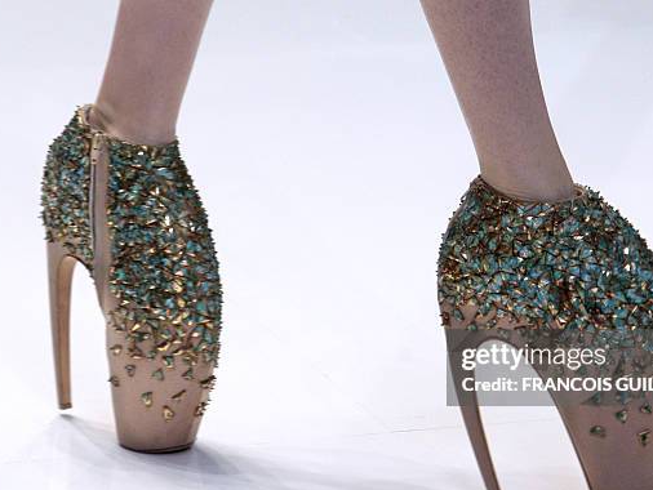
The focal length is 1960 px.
**Question:** In the actual world, the high heeled shoe at pixel <134, 279> is how far from the surface at <333, 307>?
**Answer:** 0.41 m

**Question:** What's the distance from my viewpoint to the high heeled shoe at pixel <134, 279>?
**Answer:** 1.59 m

**Question:** Find the real distance, not the image one, between the surface at <454, 427> and the surface at <516, 215>.
**Answer:** 0.26 m

**Question:** Looking at this photo, what's the depth of the surface at <333, 307>?
**Answer:** 1.97 m

**Question:** Please tell me the depth of the surface at <516, 215> as seen from the camera.
**Answer:** 1.50 m

**Question:** Does the surface at <586, 210> fall at a range of less than 0.76 m from the camera? (yes/no)
**Answer:** No

**Question:** i need the depth for the surface at <454, 427>
**Answer:** 1.68 m

